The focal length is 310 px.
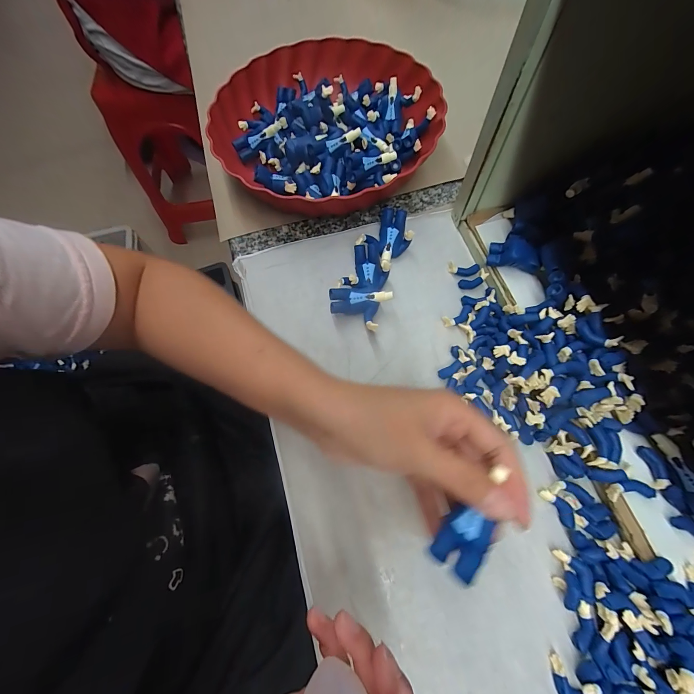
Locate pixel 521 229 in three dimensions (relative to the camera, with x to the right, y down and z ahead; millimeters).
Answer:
(158, -106, 280)

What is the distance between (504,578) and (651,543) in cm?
9.9

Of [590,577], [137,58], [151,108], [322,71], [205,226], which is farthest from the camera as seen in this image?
[205,226]

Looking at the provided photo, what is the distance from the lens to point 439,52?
0.509m

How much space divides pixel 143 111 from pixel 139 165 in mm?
187

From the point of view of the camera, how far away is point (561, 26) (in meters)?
0.179

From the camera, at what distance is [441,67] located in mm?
514

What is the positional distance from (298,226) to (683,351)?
0.341m

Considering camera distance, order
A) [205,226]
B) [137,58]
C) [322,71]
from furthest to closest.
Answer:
[205,226]
[137,58]
[322,71]

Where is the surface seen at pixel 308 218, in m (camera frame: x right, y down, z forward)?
(-0.041, -0.138, 0.332)

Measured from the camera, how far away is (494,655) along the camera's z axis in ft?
0.677

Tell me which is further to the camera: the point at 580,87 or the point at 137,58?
the point at 137,58

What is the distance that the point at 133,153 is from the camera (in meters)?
0.956

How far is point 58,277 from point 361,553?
0.895ft

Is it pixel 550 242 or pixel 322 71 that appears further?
pixel 322 71

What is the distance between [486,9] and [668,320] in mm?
526

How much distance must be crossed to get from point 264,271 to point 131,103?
92.5 cm

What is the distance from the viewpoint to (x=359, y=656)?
15.1cm

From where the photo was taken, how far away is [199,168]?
1.419 metres

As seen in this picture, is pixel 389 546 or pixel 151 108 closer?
pixel 389 546

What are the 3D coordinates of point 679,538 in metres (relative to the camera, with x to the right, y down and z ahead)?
(0.225, 0.129, 0.210)

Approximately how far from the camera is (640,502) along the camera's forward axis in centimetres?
21.5

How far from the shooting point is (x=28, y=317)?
0.179 metres
